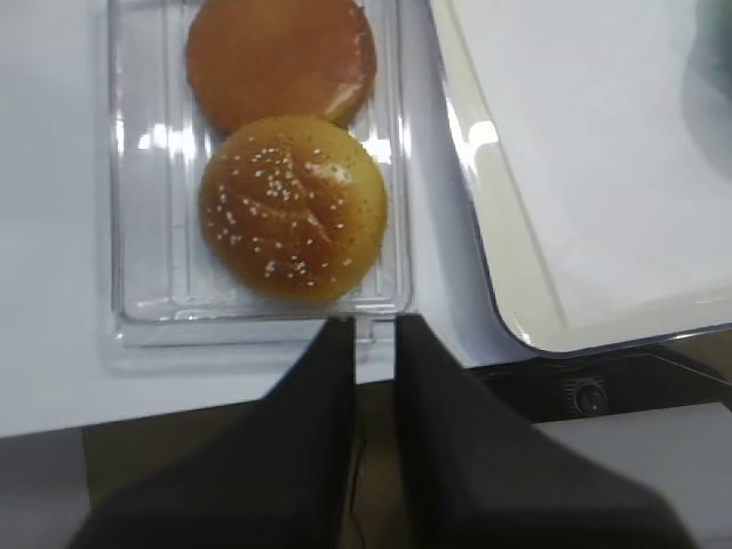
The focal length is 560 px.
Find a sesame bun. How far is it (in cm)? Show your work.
Pixel: (293, 206)
Edge pixels: (200, 190), (386, 224)
Size in the image = √((386 - 200)² + (224 - 190)²) = 189 px
Actual size ≈ 8.9 cm
Depth = focal length × actual size / size in the image = 560 × 8.9 / 189 = 26.4 cm
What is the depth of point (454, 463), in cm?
6.4
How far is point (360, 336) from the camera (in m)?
0.290
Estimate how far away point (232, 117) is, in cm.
27.7
